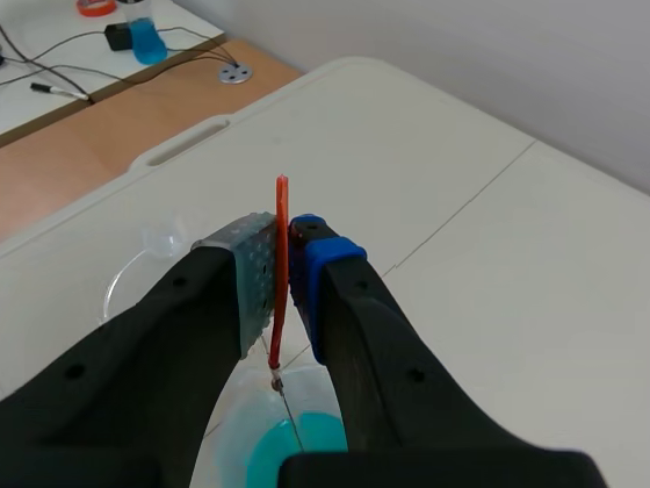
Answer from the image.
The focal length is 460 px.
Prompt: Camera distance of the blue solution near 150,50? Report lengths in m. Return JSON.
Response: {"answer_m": 0.962}

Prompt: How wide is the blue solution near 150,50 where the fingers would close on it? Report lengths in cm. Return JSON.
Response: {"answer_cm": 5.9}

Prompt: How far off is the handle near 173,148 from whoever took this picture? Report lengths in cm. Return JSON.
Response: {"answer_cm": 50.3}

